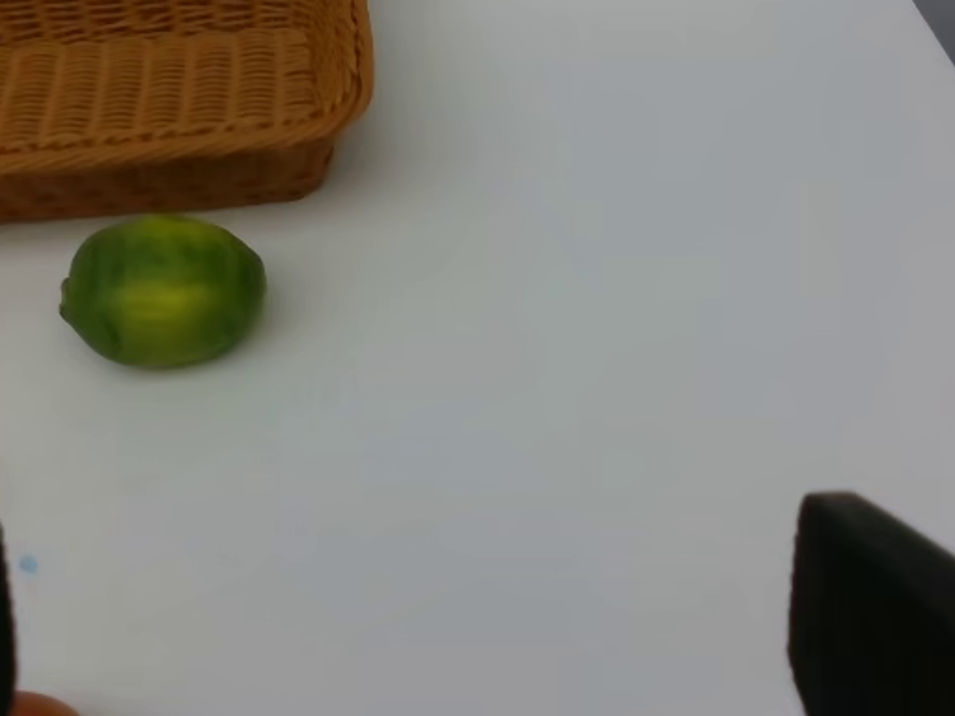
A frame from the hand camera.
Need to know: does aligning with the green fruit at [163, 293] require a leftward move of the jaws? Yes.
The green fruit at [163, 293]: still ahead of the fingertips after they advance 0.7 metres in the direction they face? No.
